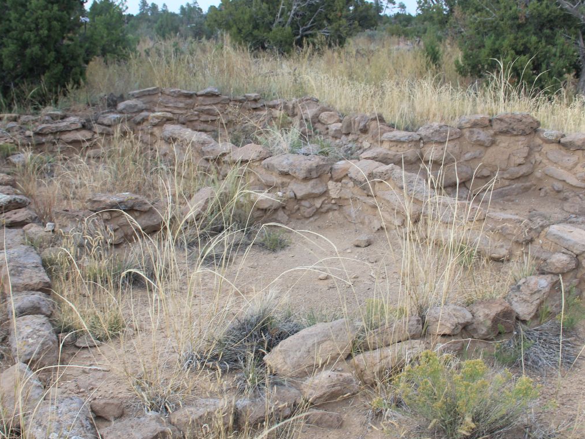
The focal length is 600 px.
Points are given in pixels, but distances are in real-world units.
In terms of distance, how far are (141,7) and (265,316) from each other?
1046 inches

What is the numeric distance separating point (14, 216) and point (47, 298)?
158cm

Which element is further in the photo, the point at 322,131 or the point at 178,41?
the point at 178,41

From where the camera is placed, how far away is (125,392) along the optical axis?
3.01m

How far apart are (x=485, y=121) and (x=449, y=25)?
633 centimetres

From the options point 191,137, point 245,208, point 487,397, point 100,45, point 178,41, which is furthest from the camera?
point 178,41

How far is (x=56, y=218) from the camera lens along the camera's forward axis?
5.31 meters

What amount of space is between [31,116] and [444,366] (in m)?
6.75

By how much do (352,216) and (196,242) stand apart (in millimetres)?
1580

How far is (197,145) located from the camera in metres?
7.20

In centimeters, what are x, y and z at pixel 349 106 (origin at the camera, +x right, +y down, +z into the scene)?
(74, -146, 781)

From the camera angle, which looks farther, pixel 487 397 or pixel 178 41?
pixel 178 41

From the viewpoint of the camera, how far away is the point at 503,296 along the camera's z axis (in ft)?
12.6

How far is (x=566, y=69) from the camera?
9234 mm

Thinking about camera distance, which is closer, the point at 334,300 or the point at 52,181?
the point at 334,300

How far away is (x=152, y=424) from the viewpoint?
265 cm

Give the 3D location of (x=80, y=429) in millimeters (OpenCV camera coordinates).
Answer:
(-888, 880, 2548)

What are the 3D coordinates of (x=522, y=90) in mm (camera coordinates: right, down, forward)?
(3162, -1776, 8197)

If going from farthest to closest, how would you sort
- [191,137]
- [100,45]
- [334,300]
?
1. [100,45]
2. [191,137]
3. [334,300]

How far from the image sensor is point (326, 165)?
6.25 metres

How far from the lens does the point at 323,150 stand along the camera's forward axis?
22.1ft

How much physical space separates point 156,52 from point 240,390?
852cm

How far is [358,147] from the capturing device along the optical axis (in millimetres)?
6907
